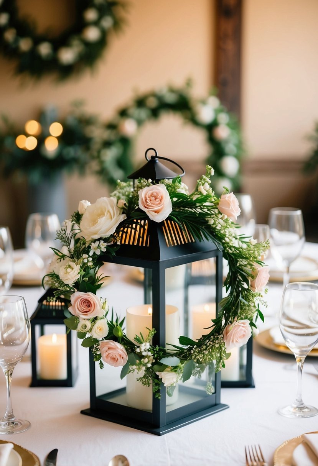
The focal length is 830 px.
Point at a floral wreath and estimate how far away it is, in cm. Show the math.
Location: (105, 242)
Edges: (58, 238), (261, 318)
Size in the image = √((261 - 58)² + (318 - 238)²) = 218 px
True size ≈ 30.1 cm
Depth = focal length · true size / size in the image = 830 · 30.1 / 218 = 114.6 cm
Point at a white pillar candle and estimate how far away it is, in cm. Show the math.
Location: (140, 325)
Edges: (142, 409), (152, 306)
Size in the image = √((152 - 142)² + (409 - 306)²) = 103 px
True size ≈ 14.3 cm
Depth = focal length · true size / size in the image = 830 · 14.3 / 103 = 115.2 cm
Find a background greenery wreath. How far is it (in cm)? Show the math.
Location: (191, 115)
Edges: (104, 132), (240, 135)
Size in the image = √((240 - 104)² + (135 - 132)²) = 136 px
True size ≈ 52.5 cm
Depth = focal length · true size / size in the image = 830 · 52.5 / 136 = 320.4 cm
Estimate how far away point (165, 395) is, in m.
1.15
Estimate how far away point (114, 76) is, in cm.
368.0
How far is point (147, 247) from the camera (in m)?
1.12
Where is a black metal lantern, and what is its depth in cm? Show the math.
Location: (160, 315)
Edges: (149, 431), (155, 152)
Size in the image = √((155 - 149)² + (431 - 152)²) = 279 px
True size ≈ 39.0 cm
Depth = focal length · true size / size in the image = 830 · 39.0 / 279 = 116.0 cm
